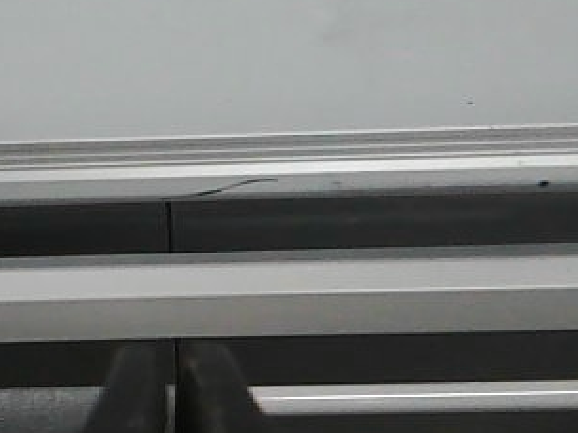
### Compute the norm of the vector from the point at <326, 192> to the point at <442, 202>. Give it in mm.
approx 34 mm

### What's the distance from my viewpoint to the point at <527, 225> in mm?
It's about 291 mm away.

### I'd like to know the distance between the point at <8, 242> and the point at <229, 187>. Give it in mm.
72 mm or so.

